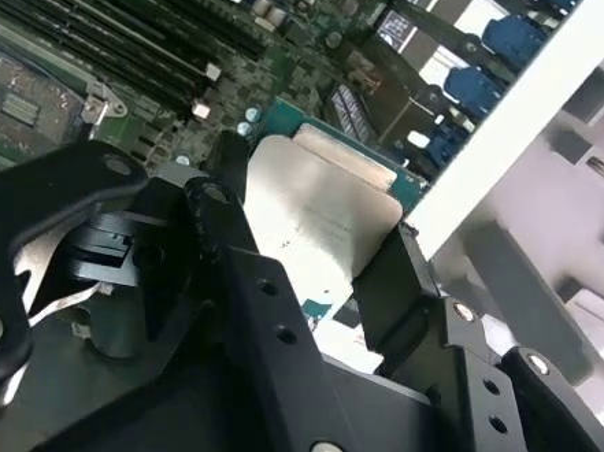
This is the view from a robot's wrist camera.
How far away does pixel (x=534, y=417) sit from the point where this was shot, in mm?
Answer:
Pixel (x=534, y=417) sits about 106 mm away.
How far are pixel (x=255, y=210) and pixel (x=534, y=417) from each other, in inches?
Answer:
About 3.1 in, straight-line.
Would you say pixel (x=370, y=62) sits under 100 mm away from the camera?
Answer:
nope
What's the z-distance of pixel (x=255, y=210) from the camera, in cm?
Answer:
Around 14.0 cm.
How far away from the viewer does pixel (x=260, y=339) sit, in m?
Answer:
0.074 m, roughly.
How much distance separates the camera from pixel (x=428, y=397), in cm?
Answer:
Estimated at 9.5 cm.
